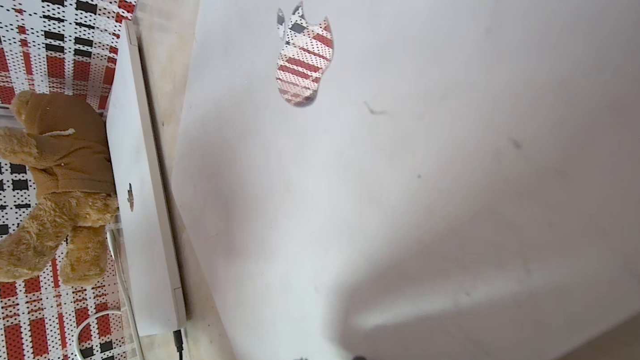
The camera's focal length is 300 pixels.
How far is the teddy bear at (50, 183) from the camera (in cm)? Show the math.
Actual size ≈ 27.3 cm
Edges: (46, 266), (56, 93)
Size in the image = √((56 − 46)² + (266 − 93)²) = 173 px
Distance from the camera = focal length × actual size ÷ size in the image = 300 × 27.3 ÷ 173 = 47.3 cm
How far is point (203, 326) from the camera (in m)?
0.257
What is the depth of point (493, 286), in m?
0.067
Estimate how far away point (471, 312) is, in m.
0.071
